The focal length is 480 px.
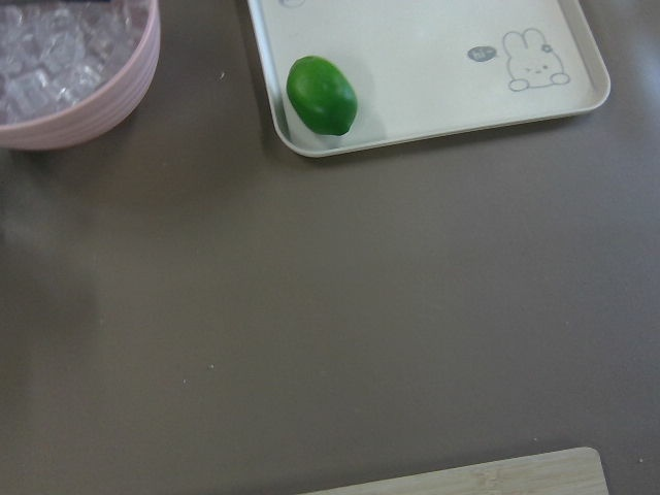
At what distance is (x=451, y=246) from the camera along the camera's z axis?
39.3cm

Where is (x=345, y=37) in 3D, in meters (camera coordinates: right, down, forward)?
(0.014, -0.194, 0.438)

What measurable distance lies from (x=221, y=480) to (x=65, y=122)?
0.264 meters

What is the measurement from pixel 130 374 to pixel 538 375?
12.12 inches

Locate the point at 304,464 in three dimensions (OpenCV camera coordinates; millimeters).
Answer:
(-18, 153, 343)

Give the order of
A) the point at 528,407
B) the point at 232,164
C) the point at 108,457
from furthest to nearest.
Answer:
the point at 232,164 → the point at 528,407 → the point at 108,457

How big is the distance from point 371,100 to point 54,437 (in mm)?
361

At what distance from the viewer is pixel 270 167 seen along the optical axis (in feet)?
1.318

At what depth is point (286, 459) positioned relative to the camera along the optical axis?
34.3 cm

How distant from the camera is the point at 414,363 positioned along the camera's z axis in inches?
14.43

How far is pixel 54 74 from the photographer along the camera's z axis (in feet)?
1.103

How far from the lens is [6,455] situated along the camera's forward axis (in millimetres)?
333

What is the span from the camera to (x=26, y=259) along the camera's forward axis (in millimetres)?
370

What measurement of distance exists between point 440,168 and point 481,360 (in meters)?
0.162

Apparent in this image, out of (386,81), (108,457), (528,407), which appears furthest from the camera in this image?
(386,81)

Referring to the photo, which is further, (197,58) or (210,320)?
(197,58)

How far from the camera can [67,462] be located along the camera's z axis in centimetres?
33.4

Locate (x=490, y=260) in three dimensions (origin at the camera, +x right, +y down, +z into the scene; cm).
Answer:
(13.0, 0.8, 39.2)

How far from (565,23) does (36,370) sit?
1.792 feet

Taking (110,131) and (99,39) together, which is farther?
(110,131)

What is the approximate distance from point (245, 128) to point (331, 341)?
194 mm

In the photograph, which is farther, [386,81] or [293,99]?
[386,81]

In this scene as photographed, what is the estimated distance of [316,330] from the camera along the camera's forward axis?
1.210 feet
